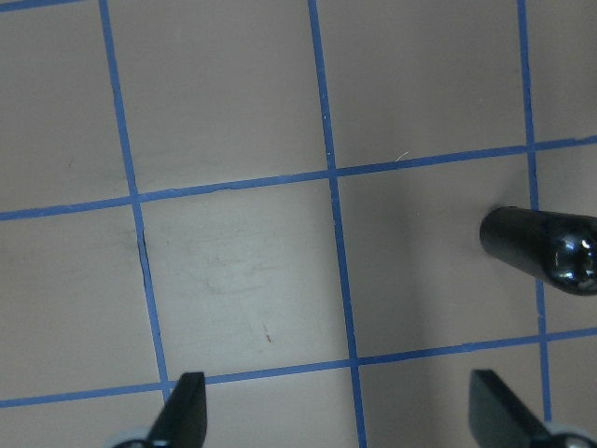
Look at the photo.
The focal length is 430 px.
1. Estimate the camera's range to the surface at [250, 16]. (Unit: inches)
around 20 in
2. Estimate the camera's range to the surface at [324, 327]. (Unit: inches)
around 21 in
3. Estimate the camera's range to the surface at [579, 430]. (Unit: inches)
around 22 in
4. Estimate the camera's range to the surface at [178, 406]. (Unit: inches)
around 5 in
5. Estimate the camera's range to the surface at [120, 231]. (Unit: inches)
around 21 in
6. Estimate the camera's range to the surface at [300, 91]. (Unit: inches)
around 20 in
